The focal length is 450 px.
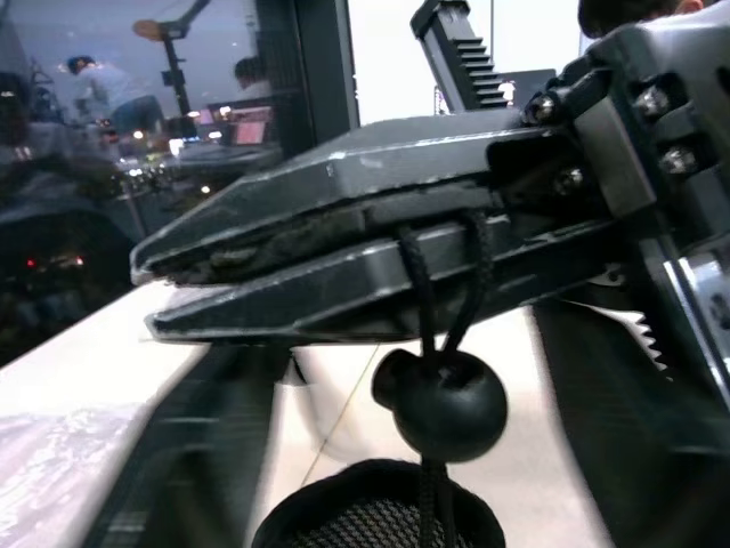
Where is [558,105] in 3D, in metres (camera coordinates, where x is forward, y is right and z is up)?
(0.079, 0.034, 0.030)

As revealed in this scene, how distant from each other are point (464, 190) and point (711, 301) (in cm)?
4.5

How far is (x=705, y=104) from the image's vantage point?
0.240 feet

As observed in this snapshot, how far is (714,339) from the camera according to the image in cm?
7.1

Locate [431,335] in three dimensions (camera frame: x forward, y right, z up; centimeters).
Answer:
(7.0, 1.0, -1.0)

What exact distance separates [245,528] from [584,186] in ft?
0.27

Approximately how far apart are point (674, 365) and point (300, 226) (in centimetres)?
6.3

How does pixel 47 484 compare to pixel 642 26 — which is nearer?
pixel 642 26

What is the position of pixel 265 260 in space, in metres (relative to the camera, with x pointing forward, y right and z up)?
(0.068, -0.015, 0.002)

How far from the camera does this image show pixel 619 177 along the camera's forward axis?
76 mm

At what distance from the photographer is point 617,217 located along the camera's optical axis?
79mm

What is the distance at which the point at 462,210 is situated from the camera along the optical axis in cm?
7.1

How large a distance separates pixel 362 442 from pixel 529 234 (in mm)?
287

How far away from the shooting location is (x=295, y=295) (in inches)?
2.56

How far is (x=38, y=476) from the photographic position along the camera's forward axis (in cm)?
32.3

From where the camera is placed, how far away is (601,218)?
0.267 feet

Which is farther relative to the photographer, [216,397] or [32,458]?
[32,458]

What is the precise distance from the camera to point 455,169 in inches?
2.78

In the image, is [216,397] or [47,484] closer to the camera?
[216,397]
